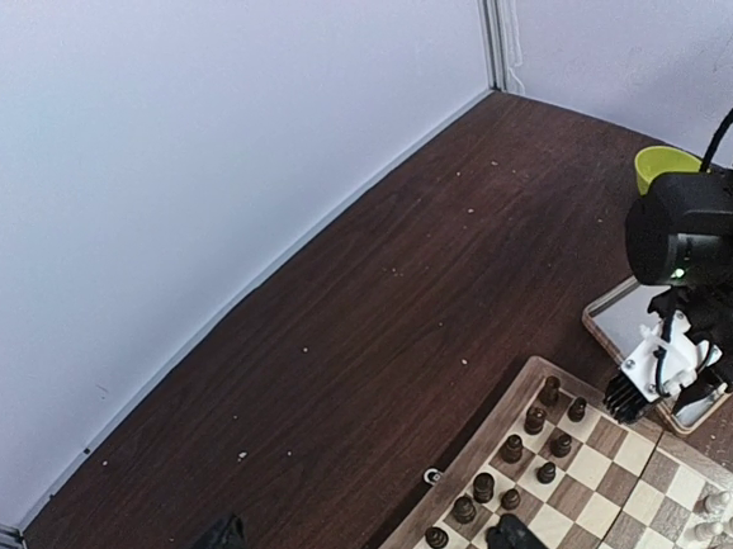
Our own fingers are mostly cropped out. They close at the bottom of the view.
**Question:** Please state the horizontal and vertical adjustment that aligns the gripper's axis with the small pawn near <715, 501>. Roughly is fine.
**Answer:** right by 11 in / down by 6 in

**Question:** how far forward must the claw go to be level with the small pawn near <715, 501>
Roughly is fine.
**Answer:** about 4 in

